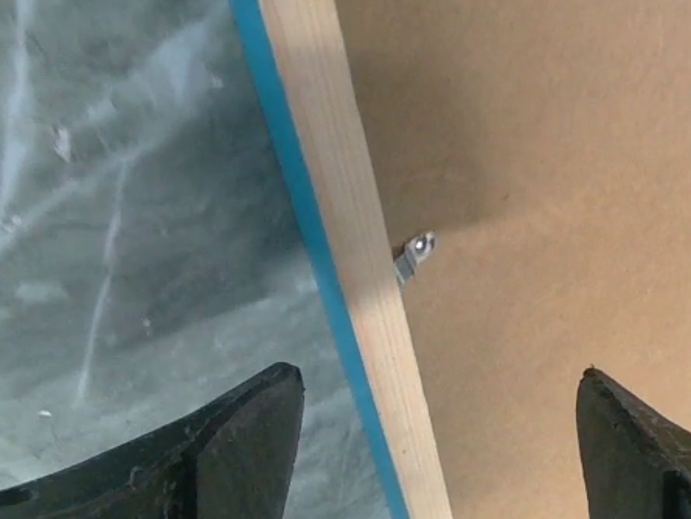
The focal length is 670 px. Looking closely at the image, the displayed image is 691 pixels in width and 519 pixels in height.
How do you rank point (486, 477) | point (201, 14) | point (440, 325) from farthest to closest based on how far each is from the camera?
point (486, 477)
point (440, 325)
point (201, 14)

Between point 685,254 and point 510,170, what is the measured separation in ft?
0.309

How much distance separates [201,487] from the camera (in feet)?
0.312

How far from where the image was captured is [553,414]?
0.759 feet

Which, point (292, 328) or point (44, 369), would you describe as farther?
point (292, 328)

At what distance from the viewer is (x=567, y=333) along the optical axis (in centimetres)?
21.7

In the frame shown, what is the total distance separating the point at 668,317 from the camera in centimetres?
23.8

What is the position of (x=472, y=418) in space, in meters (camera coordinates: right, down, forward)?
(0.042, 0.052, 0.214)

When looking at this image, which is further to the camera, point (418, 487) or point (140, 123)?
point (418, 487)

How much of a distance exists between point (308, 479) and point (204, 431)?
11.1 centimetres

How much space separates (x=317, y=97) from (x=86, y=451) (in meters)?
0.102

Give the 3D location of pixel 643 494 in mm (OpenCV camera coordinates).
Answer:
(41, 32, 85)

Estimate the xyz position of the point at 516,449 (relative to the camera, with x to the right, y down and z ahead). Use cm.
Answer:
(6.1, 6.8, 23.0)

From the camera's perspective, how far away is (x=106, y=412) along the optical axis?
0.170m

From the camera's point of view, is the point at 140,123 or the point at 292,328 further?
the point at 292,328

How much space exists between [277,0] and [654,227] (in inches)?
5.70

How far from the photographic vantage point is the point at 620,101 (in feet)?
0.608

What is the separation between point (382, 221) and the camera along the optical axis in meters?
0.162

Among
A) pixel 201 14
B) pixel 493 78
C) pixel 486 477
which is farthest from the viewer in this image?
pixel 486 477

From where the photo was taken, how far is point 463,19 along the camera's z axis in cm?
15.6

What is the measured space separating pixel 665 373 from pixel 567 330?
70 millimetres

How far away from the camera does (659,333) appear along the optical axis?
0.787 feet

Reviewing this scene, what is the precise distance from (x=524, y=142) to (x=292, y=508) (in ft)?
0.428
